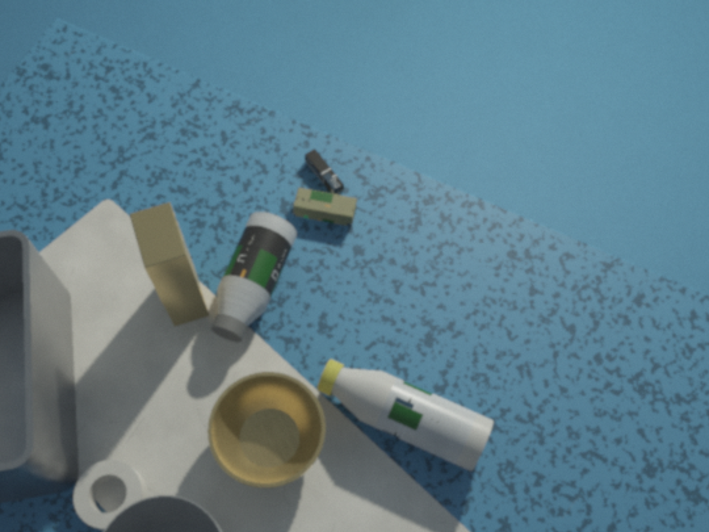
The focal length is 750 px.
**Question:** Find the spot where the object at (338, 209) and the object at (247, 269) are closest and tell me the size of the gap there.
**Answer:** Approximately 3.1 cm

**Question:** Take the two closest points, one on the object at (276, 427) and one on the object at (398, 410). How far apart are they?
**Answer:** Approximately 1.0 cm

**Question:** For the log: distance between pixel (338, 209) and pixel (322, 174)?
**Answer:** Approximately 4.7 cm

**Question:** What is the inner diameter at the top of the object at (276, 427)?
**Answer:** Approximately 9.2 cm

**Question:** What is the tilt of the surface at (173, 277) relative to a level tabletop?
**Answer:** Approximately 90 deg

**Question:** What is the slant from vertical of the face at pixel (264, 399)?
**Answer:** Approximately 46 deg

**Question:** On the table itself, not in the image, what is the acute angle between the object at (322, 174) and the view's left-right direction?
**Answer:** Approximately 55 deg

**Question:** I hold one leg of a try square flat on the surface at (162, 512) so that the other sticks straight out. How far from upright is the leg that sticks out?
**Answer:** Approximately 75 deg

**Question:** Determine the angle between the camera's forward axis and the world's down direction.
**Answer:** Approximately 26 deg

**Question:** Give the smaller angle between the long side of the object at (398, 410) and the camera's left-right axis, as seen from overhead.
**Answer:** Approximately 24 deg

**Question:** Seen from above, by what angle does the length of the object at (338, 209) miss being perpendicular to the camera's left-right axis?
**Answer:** Approximately 83 deg

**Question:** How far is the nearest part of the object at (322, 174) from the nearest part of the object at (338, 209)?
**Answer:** Approximately 0.7 cm

